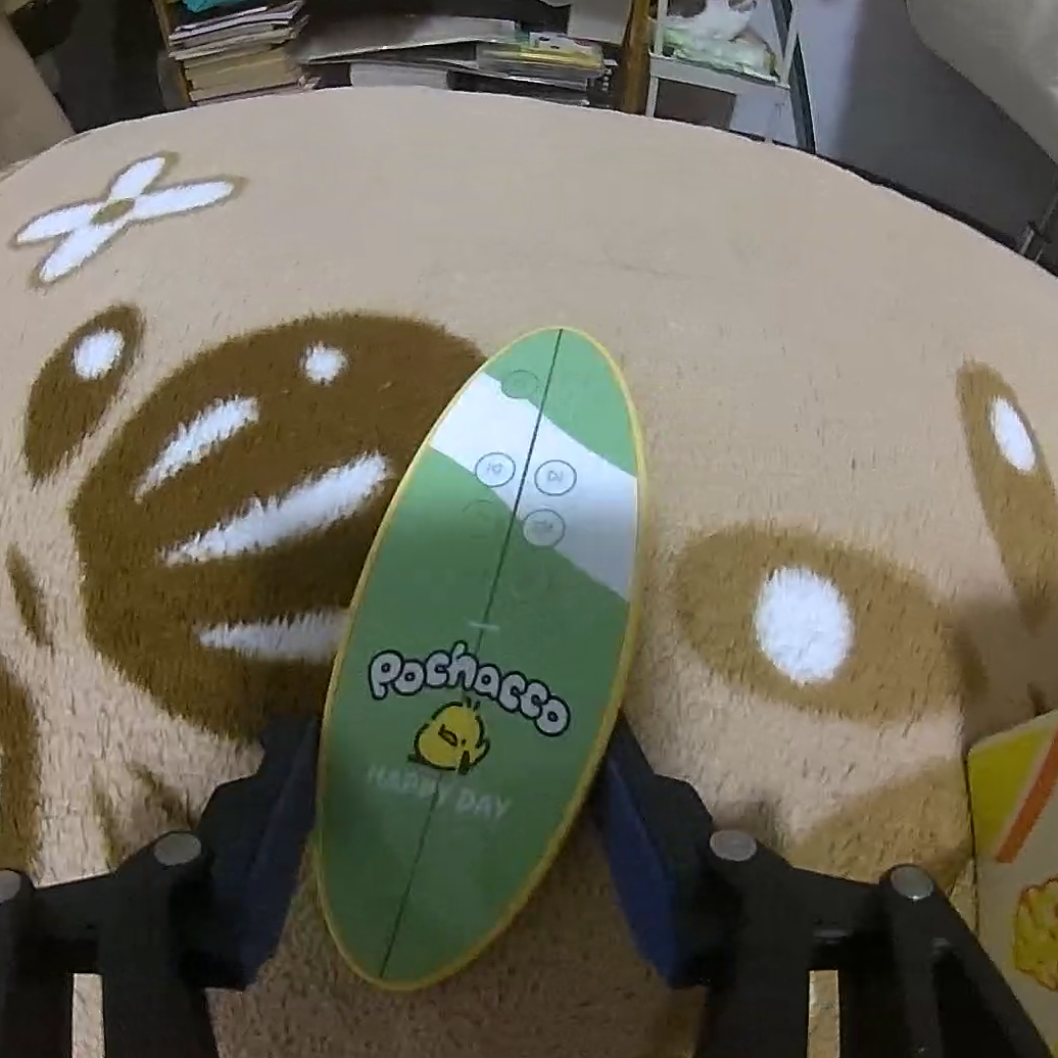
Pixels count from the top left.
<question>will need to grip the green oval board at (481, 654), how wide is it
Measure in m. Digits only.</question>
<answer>0.050</answer>
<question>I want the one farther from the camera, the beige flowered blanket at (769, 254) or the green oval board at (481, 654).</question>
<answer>beige flowered blanket</answer>
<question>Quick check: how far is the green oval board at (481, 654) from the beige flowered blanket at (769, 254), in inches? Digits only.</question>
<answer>7.3</answer>
